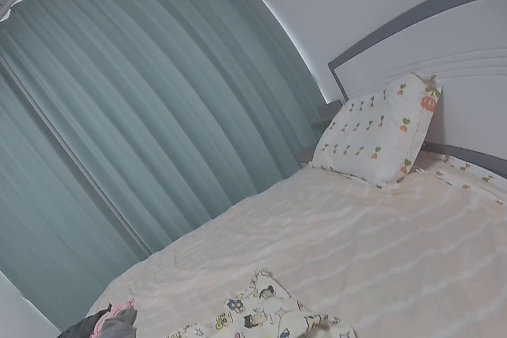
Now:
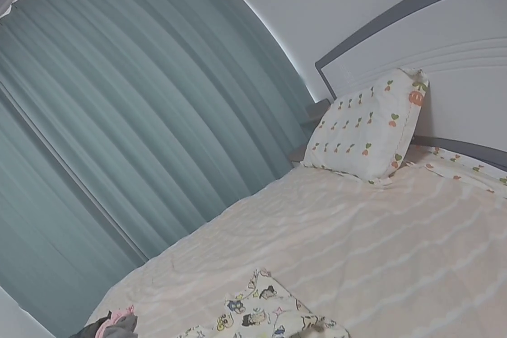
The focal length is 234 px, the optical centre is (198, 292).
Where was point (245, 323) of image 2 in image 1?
[248, 325]
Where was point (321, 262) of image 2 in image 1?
[324, 265]
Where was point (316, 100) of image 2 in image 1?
[327, 100]
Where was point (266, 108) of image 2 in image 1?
[276, 106]
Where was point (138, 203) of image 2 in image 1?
[144, 196]
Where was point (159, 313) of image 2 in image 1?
[159, 309]
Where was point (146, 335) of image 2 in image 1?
[144, 330]
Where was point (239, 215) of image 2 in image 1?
[244, 213]
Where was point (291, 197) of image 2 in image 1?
[297, 198]
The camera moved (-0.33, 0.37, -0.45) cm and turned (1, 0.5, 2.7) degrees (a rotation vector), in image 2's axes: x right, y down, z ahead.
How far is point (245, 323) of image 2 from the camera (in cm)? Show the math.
In image 1: (248, 325)
Lens distortion: small
With the camera's turn undone = (248, 325) rotated by (-1, -0.5, -2.7) degrees = (248, 327)
Disparity in y = 327 − 323 = 4 px, too small to triangulate
Depth ≈ 48.8 cm
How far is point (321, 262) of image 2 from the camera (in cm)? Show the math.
In image 1: (324, 265)
Lens distortion: too large to triangulate
Depth ≈ 48.5 cm
